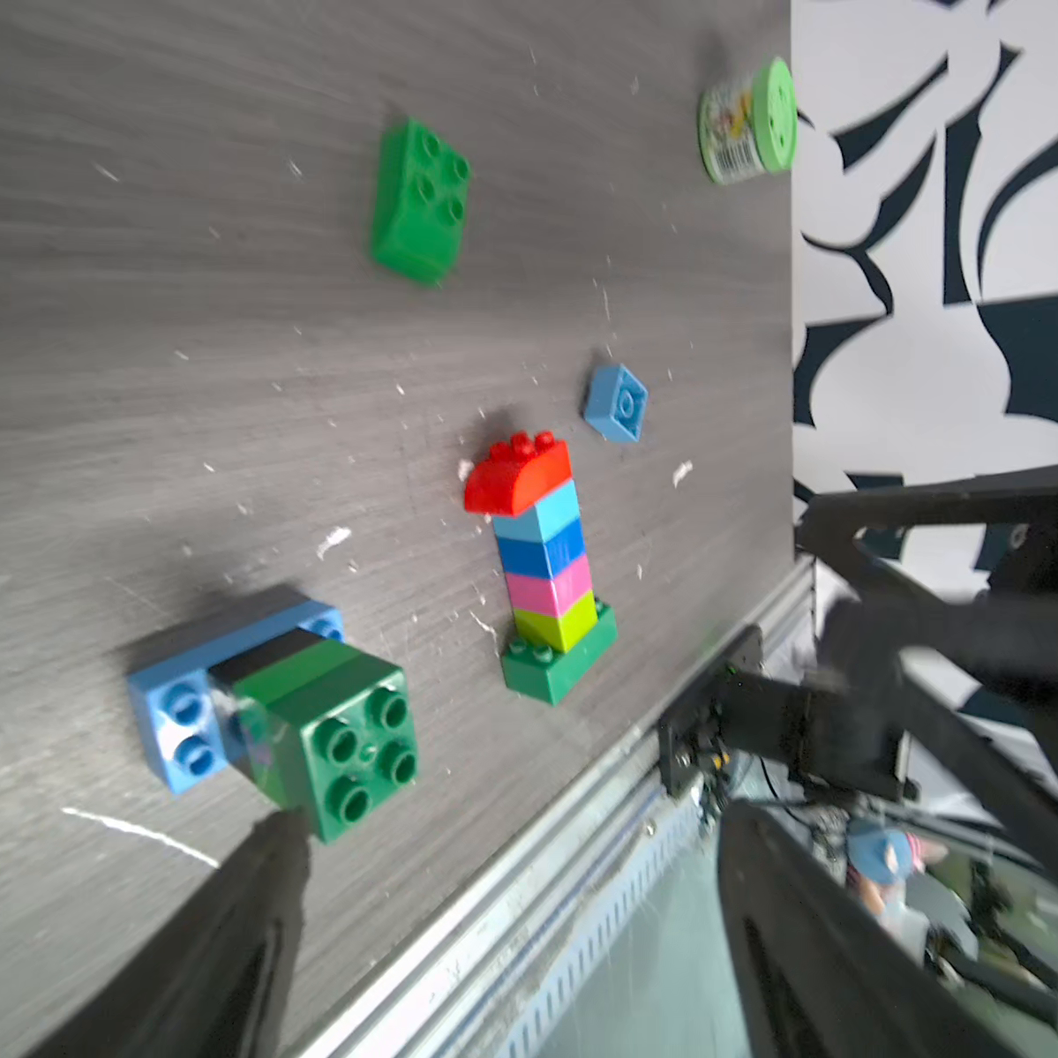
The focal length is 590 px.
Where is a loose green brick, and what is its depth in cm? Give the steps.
Pixel: (422, 203)
Endpoints: (375, 195), (465, 208)
Apparent size = sqrt((465 - 375)**2 + (208 - 195)**2) = 91 px
Actual size ~ 3.6 cm
Distance = focal length * actual size / apparent size = 590 * 3.6 / 91 = 23.3 cm
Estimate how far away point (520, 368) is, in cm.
30.8
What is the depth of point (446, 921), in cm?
28.8
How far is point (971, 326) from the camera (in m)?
0.608
